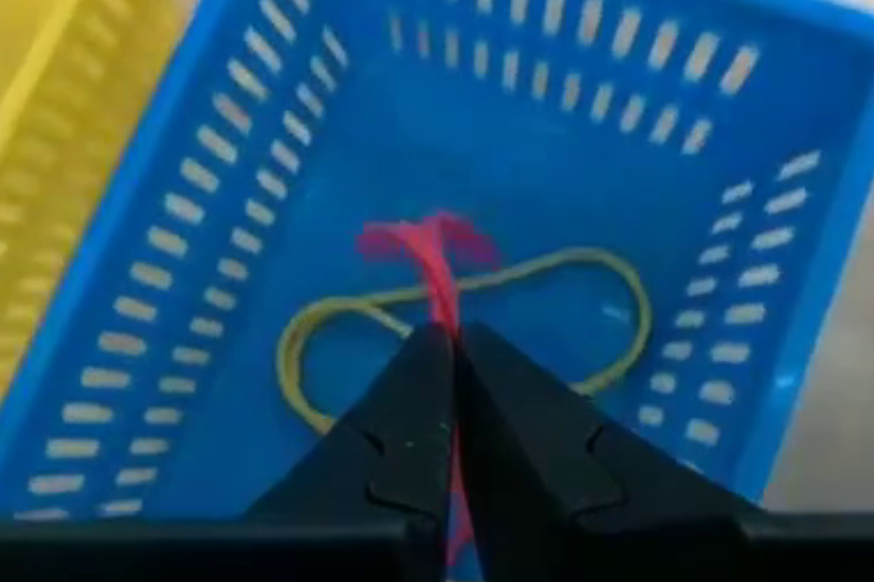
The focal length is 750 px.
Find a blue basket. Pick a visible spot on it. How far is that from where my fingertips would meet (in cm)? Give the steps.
Where the fingertips would meet: pixel (472, 371), depth ≈ 10.9 cm
Blue basket: pixel (240, 196), depth ≈ 16.0 cm
Forward = object depth - fingertip depth = 16.0 - 10.9 = 5.1 cm
Right of the fingertips ≈ -4.5 cm
Down from the fingertips ≈ -2.9 cm
Straight-line distance = √(forward² + right² + down²) = √(5.1² + (-4.5)² + (-2.9)²) = 7.4 cm
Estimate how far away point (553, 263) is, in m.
0.169
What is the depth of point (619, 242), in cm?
16.9
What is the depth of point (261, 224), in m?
0.171
